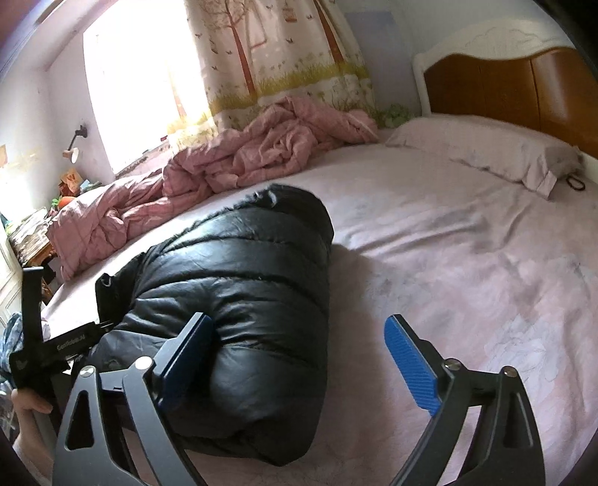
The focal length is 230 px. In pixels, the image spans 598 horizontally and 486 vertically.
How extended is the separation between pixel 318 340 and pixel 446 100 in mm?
1318

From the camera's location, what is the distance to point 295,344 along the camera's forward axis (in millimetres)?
114

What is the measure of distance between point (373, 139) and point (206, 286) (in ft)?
2.856

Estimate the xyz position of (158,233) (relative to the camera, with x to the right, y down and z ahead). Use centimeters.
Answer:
(-44.1, -6.0, 63.1)

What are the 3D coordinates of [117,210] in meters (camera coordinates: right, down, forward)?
(-0.705, -0.166, 0.682)

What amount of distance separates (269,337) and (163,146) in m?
1.594

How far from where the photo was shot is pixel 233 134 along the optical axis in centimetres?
75.5

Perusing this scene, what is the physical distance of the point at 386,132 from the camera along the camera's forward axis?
2.709 feet

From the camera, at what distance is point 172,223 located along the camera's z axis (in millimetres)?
669

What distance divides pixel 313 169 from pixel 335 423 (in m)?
0.669

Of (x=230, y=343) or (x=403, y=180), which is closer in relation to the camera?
(x=230, y=343)

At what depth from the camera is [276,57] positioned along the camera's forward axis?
33.70 inches

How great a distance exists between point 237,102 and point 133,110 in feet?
2.863

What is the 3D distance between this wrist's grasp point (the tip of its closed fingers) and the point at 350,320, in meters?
0.083

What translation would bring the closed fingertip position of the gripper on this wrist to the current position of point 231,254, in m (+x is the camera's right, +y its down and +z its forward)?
(-0.049, -0.035, 0.034)

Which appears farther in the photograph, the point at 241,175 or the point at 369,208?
the point at 241,175

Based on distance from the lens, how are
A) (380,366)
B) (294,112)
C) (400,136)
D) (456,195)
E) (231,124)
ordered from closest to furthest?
(380,366) → (456,195) → (400,136) → (294,112) → (231,124)

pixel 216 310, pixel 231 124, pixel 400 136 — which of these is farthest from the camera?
pixel 231 124

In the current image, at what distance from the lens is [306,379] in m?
0.104

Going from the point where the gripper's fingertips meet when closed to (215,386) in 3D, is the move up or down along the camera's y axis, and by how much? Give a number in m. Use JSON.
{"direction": "down", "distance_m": 0.026}

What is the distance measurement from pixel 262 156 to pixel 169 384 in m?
0.738

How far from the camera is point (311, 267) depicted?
175mm

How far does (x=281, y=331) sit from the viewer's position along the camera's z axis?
0.380 ft

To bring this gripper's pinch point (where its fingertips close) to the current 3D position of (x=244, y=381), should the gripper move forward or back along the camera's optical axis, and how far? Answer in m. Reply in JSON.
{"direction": "back", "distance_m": 0.037}

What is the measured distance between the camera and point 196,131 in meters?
1.117

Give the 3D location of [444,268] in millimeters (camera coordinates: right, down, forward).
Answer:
(153, 17, 206)

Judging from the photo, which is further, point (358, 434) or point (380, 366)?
point (380, 366)
